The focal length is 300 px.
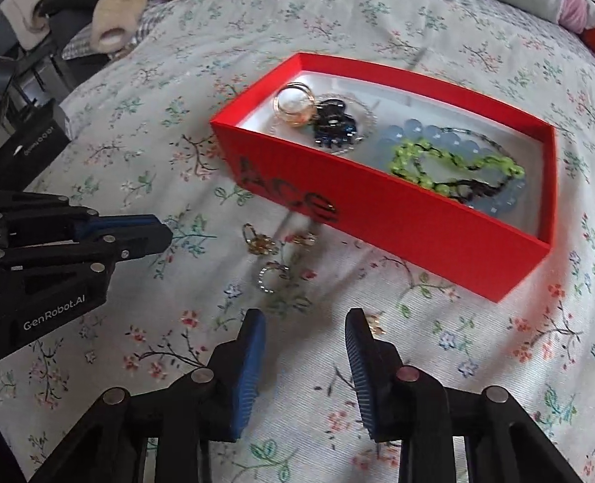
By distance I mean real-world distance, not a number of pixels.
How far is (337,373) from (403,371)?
5.7cm

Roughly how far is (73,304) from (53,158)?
0.32 meters

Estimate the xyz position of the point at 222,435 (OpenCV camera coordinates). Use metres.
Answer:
(-0.020, 0.050, 0.064)

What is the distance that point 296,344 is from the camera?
13.7 centimetres

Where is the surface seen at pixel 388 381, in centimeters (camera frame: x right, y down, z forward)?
(2.6, 4.0, 7.7)

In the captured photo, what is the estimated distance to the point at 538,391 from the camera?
103 mm

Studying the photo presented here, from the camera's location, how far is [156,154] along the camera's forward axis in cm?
23.0

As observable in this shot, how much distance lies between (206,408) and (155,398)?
15 mm

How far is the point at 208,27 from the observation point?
448mm

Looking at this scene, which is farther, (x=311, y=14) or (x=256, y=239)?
(x=311, y=14)

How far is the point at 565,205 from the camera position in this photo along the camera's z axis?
0.15m

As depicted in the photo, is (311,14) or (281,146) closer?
(281,146)

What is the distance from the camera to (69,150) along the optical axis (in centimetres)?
27.5

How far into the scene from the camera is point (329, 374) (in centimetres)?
12.8

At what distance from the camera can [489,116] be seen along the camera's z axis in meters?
0.14

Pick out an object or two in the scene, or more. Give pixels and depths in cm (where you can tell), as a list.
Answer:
- green bead string [454, 162]
- silver ring [273, 277]
- red box [380, 210]: 13.6 cm

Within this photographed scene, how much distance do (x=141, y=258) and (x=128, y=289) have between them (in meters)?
0.02

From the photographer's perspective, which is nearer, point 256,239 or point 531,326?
point 531,326
